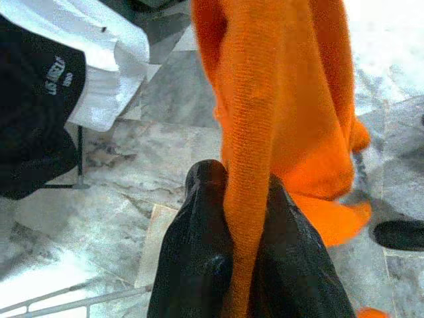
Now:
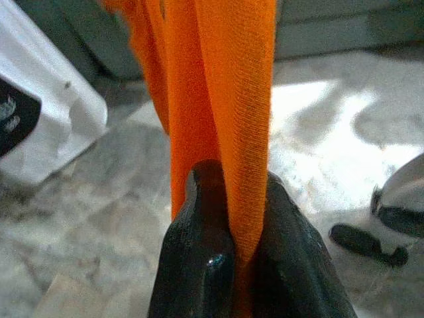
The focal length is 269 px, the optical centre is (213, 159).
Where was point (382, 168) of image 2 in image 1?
out of view
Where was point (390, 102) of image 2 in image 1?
out of view
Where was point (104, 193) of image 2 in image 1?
[173, 129]
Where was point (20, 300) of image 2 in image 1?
[135, 227]
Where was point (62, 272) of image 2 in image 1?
[158, 202]
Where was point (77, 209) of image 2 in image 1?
[154, 148]
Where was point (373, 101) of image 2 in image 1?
out of view
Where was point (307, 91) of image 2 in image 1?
out of view
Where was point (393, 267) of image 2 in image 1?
out of view
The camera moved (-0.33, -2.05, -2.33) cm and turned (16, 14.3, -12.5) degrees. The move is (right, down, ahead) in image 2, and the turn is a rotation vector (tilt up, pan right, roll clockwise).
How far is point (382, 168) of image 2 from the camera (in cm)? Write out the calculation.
Same point in image 1: out of view, so can't triangulate
Depth ≈ 84.4 cm
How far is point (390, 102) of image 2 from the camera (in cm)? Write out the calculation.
Same point in image 1: out of view, so can't triangulate
Depth ≈ 96.4 cm
